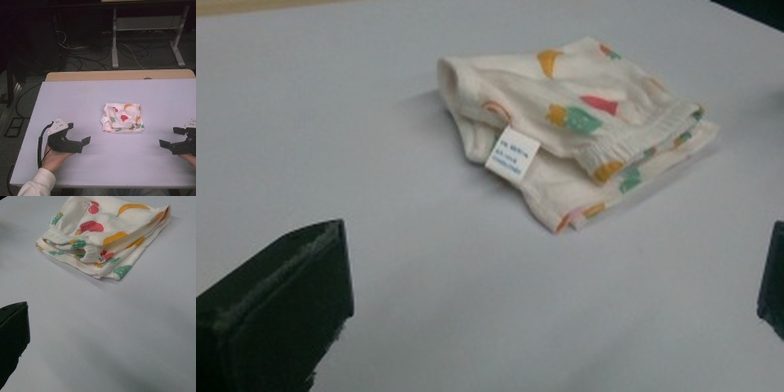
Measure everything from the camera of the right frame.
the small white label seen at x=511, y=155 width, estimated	0.020 m
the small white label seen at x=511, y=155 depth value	0.222 m
